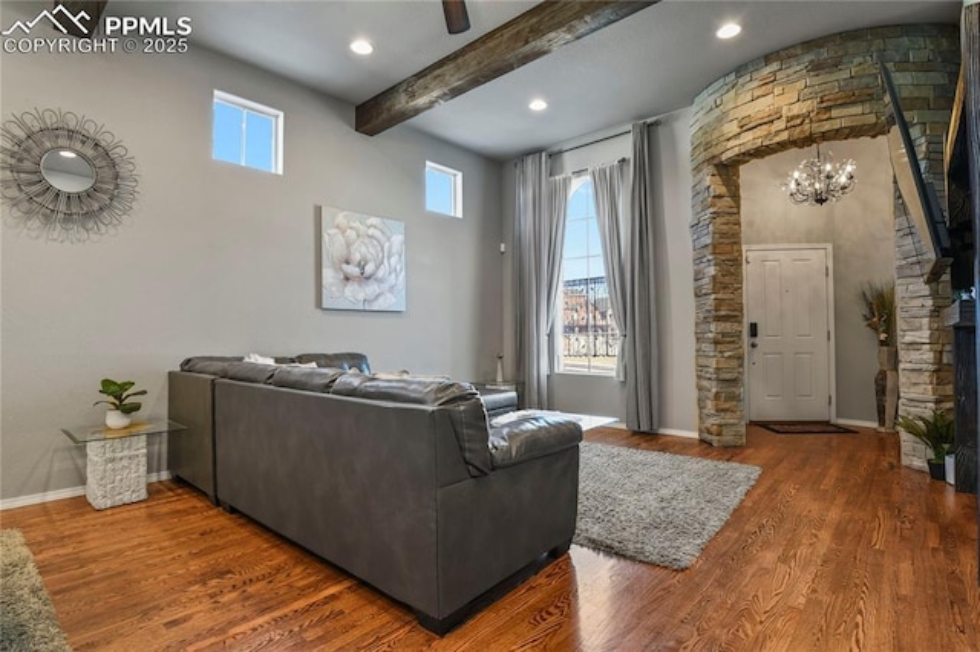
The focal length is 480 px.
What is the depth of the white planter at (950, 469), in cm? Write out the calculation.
Edge pixels: (950, 453), (950, 484)
Physical span ≈ 20.8 cm
Span in the image = 484 - 453 = 31 px
Depth = focal length × physical span / span in the image = 480 × 20.8 / 31 = 322.1 cm
